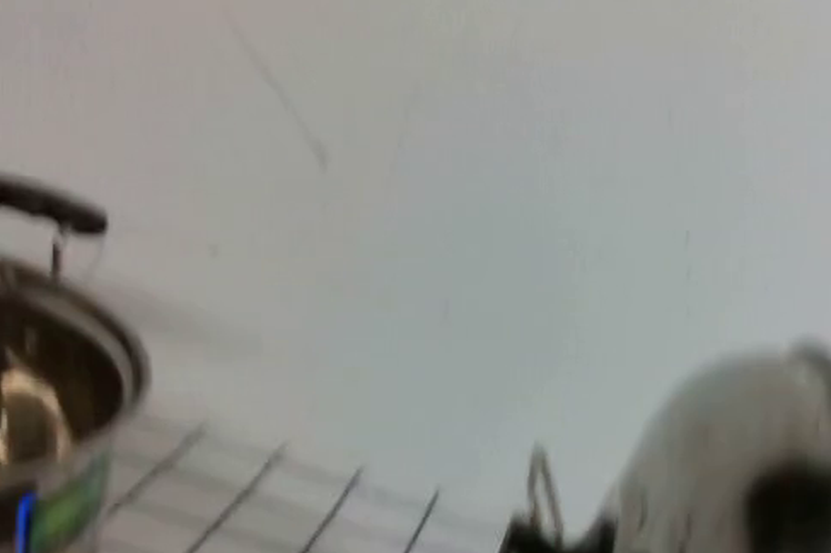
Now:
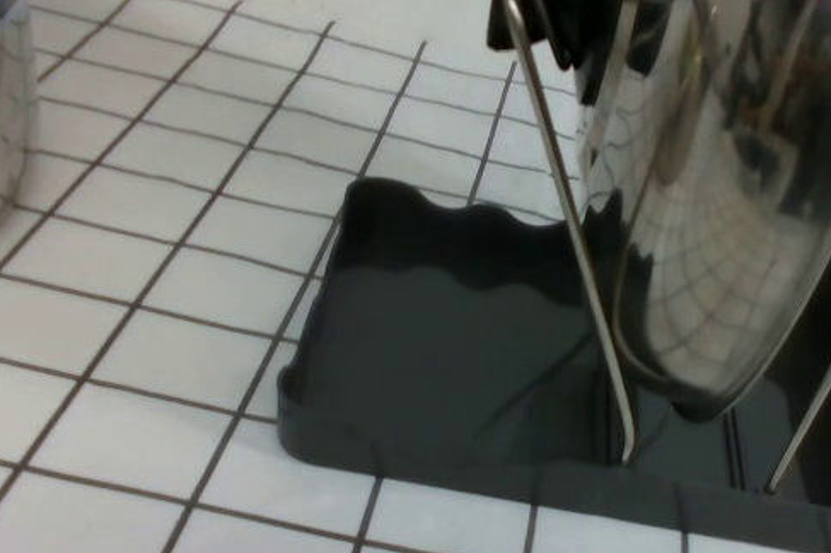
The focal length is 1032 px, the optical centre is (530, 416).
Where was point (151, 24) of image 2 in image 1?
[203, 469]
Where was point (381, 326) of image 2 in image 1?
out of view
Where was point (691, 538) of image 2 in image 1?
out of view
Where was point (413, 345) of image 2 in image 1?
out of view
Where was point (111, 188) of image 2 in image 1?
out of view
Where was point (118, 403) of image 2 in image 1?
out of view
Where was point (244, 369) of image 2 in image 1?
out of view
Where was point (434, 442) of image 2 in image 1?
out of view
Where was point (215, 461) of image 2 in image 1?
out of view
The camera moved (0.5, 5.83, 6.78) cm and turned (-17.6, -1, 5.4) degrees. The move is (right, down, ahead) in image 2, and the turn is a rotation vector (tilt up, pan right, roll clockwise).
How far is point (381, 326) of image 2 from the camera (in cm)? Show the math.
Match in image 1: out of view, so can't triangulate
Depth by eye ≈ 38.7 cm
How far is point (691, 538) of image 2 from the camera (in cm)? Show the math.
Match in image 1: out of view, so can't triangulate
Depth by eye ≈ 33.8 cm
